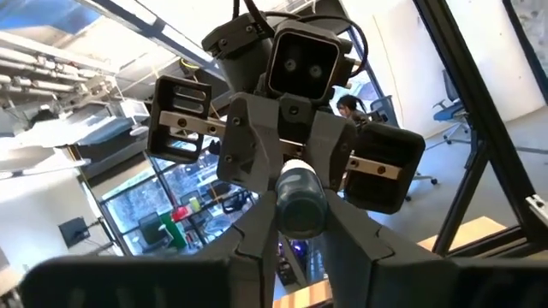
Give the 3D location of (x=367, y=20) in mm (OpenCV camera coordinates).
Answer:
(1436, -2129, 4297)

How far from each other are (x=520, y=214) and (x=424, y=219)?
2.611 metres

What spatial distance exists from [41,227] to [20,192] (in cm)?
61.4

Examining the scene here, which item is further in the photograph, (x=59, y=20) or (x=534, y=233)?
(x=59, y=20)

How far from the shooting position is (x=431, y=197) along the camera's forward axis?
326.3cm

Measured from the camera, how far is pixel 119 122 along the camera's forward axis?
4.711 metres

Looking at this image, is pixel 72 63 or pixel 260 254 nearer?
pixel 260 254

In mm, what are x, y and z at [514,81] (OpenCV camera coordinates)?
(3186, -1000, 3665)

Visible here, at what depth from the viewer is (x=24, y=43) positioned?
117.80 inches

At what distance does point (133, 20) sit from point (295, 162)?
2937 mm

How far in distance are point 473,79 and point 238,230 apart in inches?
23.07

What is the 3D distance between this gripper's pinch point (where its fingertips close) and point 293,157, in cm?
8.9

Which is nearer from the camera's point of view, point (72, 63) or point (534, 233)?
point (534, 233)

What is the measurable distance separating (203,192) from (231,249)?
4.644 m

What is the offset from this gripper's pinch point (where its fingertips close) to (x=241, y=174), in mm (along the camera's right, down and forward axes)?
(-32, -8, 72)

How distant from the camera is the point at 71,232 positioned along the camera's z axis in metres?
4.164

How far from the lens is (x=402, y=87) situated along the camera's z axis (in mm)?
4314

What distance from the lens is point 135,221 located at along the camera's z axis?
15.330ft

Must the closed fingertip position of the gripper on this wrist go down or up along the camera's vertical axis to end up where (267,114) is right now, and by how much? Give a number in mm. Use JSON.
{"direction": "up", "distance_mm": 45}

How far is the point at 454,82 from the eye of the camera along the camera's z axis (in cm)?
51.4

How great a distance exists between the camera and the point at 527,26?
224.9cm

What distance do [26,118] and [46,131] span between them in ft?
1.070

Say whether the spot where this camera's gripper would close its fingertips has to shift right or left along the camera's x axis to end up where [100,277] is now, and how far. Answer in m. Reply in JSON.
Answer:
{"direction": "left", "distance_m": 0.032}

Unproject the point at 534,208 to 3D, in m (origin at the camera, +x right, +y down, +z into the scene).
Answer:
(0.479, 0.096, 0.507)

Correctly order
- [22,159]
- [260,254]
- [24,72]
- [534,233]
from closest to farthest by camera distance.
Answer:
[260,254]
[534,233]
[24,72]
[22,159]

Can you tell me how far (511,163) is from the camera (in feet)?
1.662

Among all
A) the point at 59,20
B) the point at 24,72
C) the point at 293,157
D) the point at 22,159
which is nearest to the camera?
the point at 293,157
